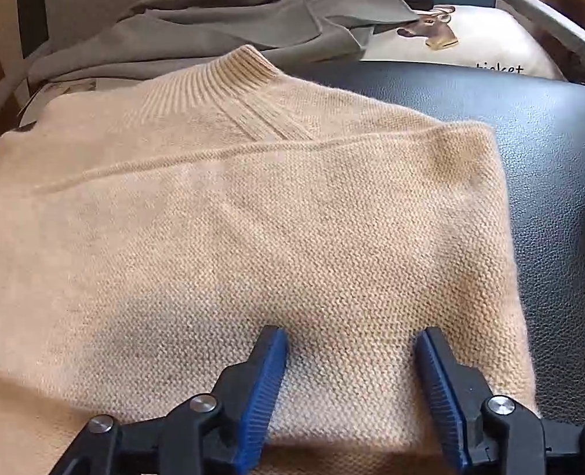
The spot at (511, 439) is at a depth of 5.7 cm.
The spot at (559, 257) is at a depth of 14.0 cm.
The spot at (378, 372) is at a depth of 10.5 cm.
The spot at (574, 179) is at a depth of 17.1 cm.
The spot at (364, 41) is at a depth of 47.4 cm.
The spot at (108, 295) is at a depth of 13.4 cm.
